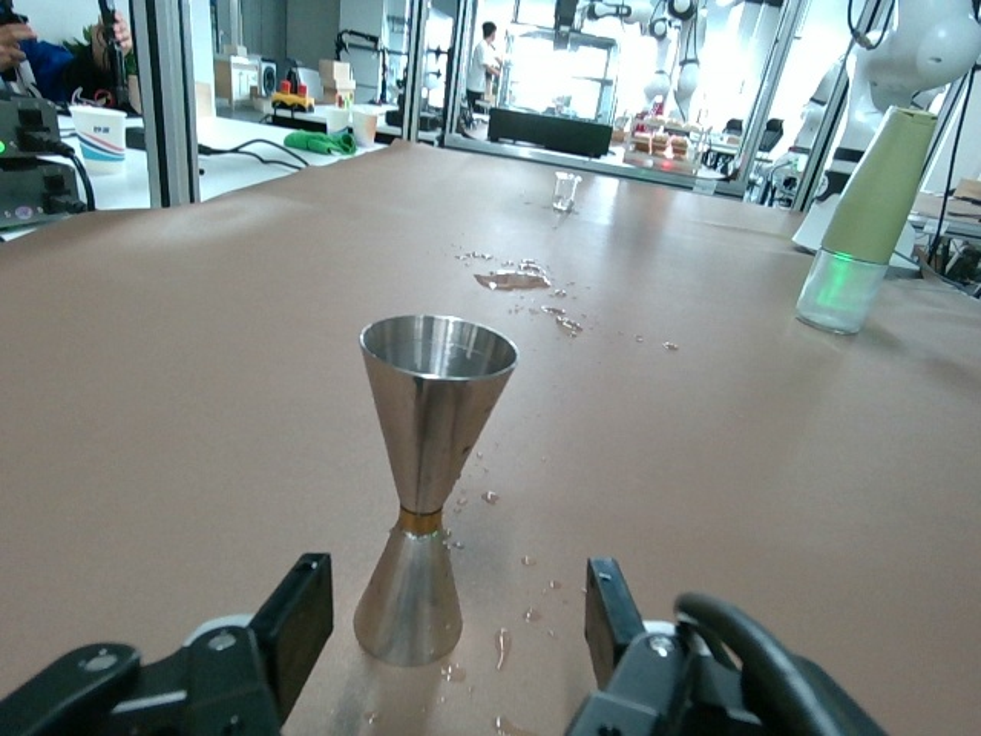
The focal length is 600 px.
From the hand camera's perspective, the jigger is offset from the gripper centerline by 30 mm up.
The left-right offset of the jigger with respect to the end effector is 12 mm to the left.
Looking down the gripper's axis, the fingertips are behind the jigger by 20 mm.
